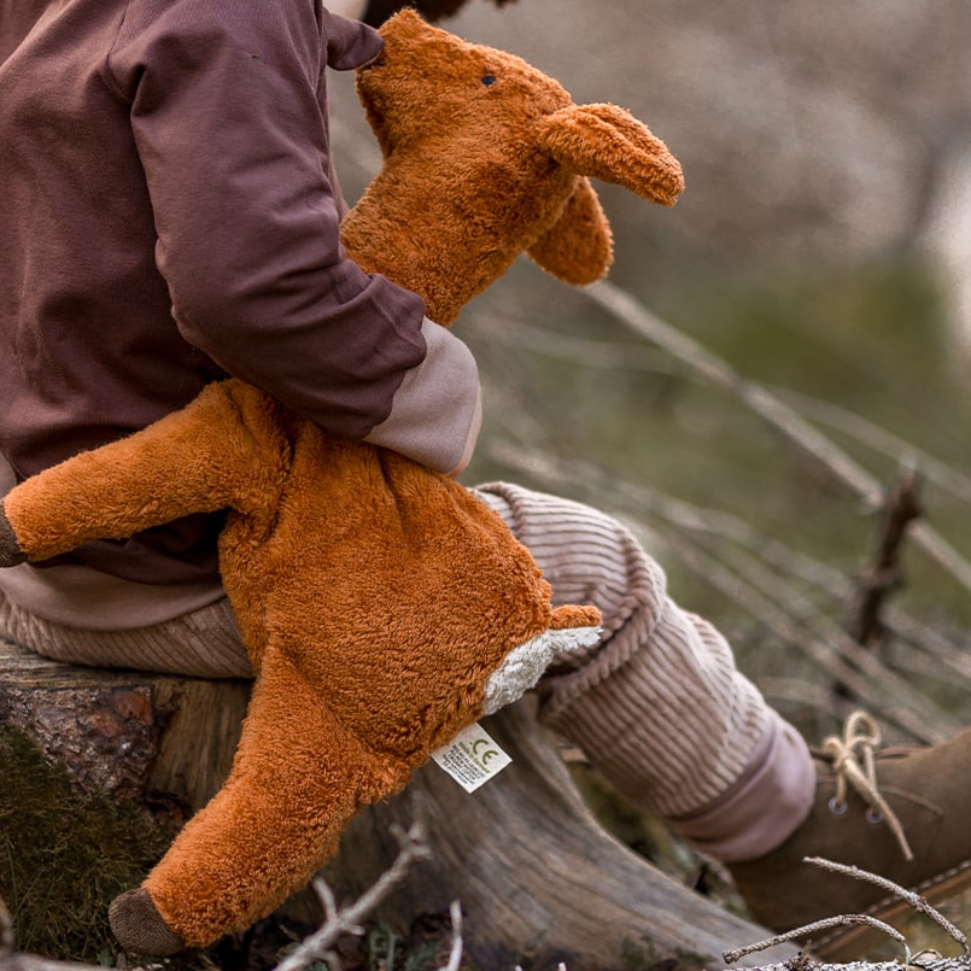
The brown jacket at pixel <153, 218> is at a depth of 99.0 cm.
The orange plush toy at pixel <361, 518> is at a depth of 101.3 cm.
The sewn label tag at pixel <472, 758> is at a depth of 107.0 cm.
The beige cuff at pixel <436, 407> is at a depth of 101.0 cm.
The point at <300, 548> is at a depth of 101.3 cm.
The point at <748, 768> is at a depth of 117.4 cm.
